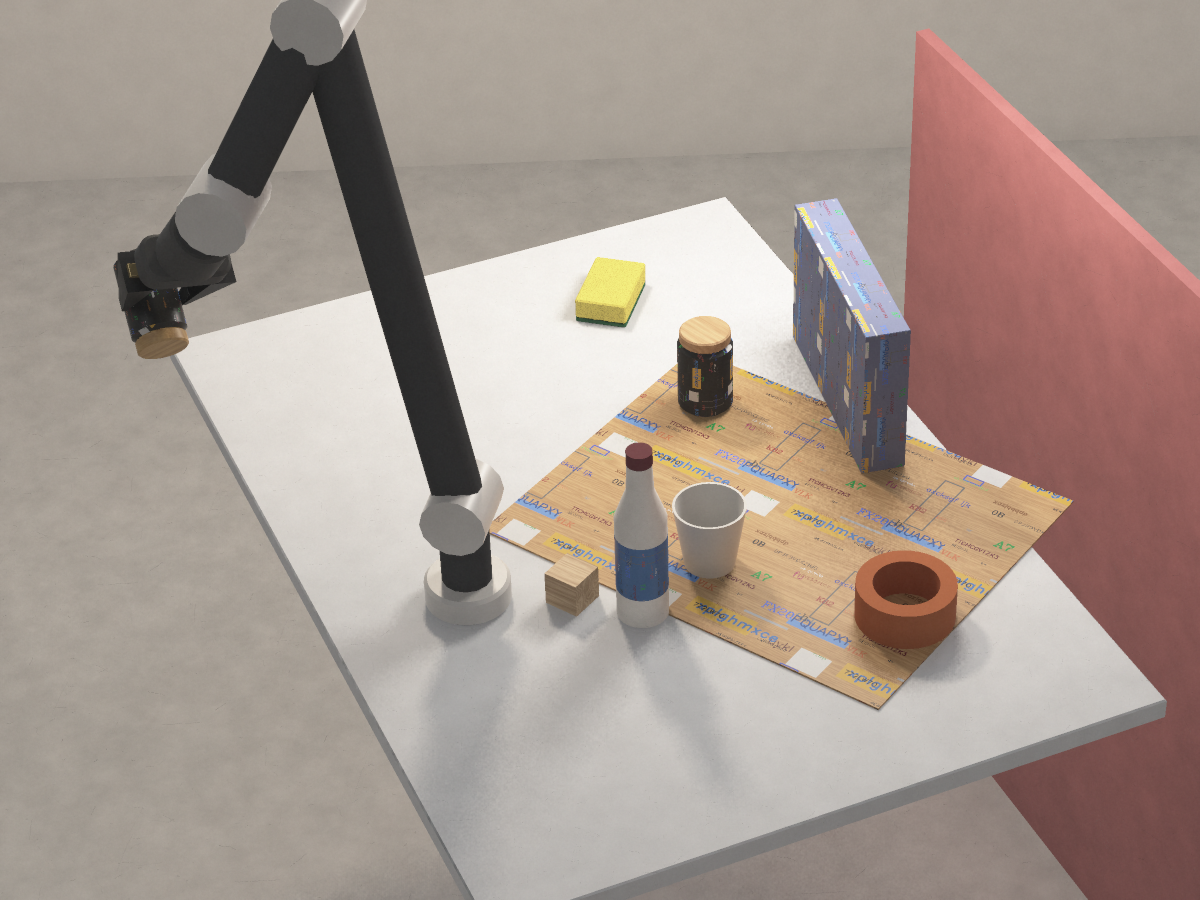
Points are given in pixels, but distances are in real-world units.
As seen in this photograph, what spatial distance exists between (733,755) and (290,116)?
2.725 ft

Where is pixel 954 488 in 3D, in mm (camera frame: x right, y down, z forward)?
(424, 46, 3466)

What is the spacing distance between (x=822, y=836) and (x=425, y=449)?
1393 millimetres

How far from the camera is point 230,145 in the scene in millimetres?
2919

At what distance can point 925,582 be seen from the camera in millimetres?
3295

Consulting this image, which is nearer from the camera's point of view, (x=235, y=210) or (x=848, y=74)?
(x=235, y=210)

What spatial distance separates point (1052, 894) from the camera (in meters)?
4.226

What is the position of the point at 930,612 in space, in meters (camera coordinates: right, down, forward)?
(0.367, 0.180, 3.218)

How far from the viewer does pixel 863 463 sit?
137.17 inches

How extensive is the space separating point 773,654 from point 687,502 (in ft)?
0.728

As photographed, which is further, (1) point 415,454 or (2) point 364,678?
(1) point 415,454

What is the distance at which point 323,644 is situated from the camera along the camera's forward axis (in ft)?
15.438

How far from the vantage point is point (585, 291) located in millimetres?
3760

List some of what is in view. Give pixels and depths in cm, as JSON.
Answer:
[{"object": "jar", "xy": [705, 366], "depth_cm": 353.7}]

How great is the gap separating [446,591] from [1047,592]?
68.6cm

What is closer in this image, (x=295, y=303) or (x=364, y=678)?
(x=364, y=678)

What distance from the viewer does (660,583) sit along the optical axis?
325.3 centimetres

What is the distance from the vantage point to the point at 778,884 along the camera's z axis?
4.257 meters
